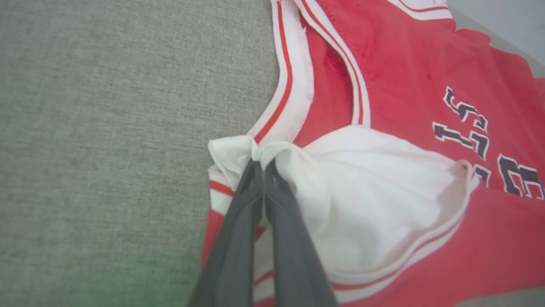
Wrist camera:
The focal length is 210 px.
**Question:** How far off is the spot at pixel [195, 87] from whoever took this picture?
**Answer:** 11.3 centimetres

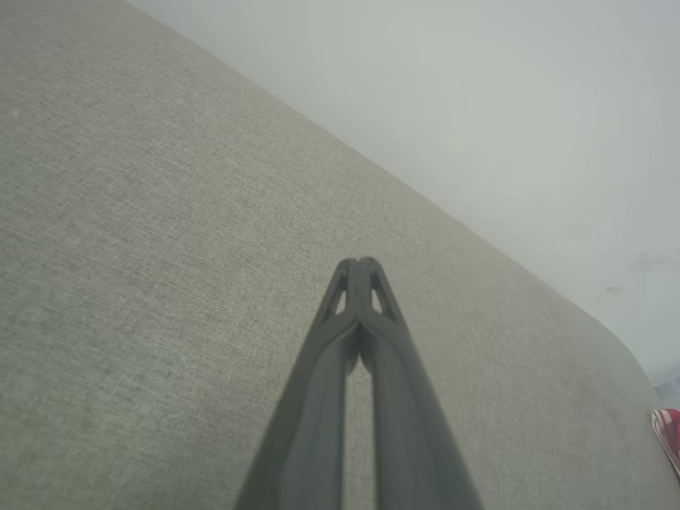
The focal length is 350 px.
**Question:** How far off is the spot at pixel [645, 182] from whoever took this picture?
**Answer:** 59.2 centimetres

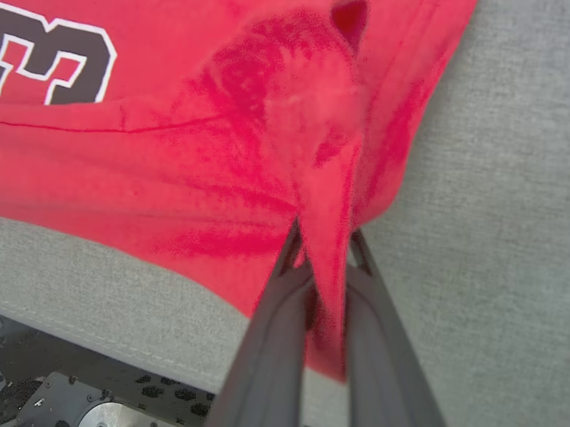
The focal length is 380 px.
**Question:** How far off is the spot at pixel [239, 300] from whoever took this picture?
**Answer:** 15.7 centimetres

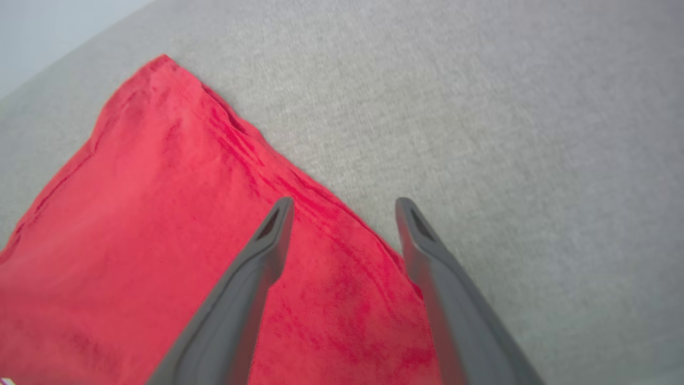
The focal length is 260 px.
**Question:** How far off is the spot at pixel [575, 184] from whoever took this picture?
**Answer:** 12.7 centimetres

